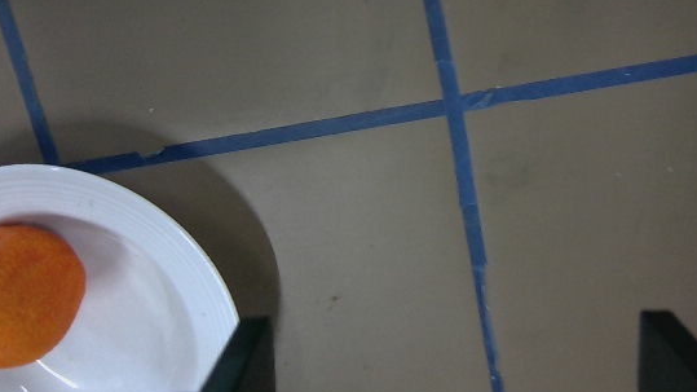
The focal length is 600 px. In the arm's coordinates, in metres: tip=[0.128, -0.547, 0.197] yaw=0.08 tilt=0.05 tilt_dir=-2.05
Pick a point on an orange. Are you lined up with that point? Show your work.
Orange: at (38, 274)
Spot straight below the gripper: (437, 155)
Error right in the image: about -0.221 m
Error up in the image: about -0.054 m
Image right, in the arm's axes = (cos(yaw), sin(yaw)) = (cos(0.08), sin(0.08)) = (0.997, 0.080)
Image up, in the arm's axes = (-sin(yaw), cos(yaw)) = (-0.080, 0.997)
Move = error right * image right + error up * image up = -0.221 * (0.997, 0.080) + (-0.054) * (-0.080, 0.997) = (-0.216, -0.072) m
New position = tip + move = (0.128, -0.547) + (-0.216, -0.072) = (-0.088, -0.619) m
Distance to move = sqrt((-0.216)^2 + (-0.072)^2) = 0.228 m
Lined up (within 0.02 m)? 0.228 >= 0.02, so no
